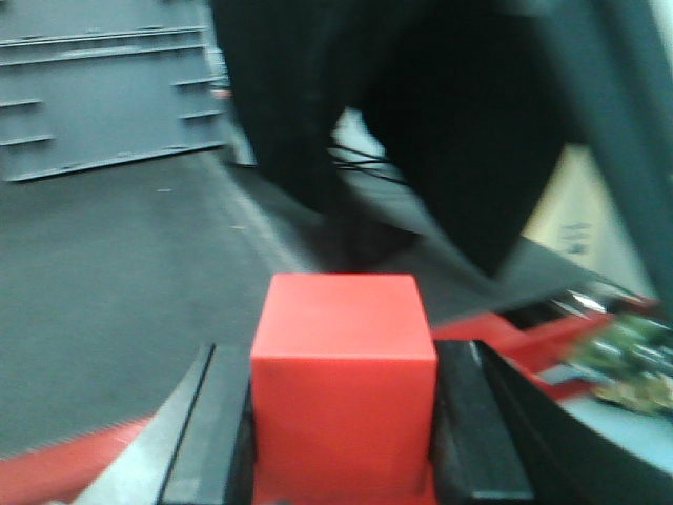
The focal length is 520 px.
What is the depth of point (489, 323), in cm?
52.7
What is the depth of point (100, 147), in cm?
115.0
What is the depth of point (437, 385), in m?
0.115
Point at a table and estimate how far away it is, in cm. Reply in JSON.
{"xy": [126, 316], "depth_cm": 56.3}
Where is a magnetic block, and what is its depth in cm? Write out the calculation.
Location: (344, 390)
Edges: (251, 389), (435, 389)
Size in pixels = 435 − 251 = 184 px
Actual size ≈ 3.3 cm
Depth = focal length × actual size ÷ size in pixels = 520 × 3.3 ÷ 184 = 9.3 cm
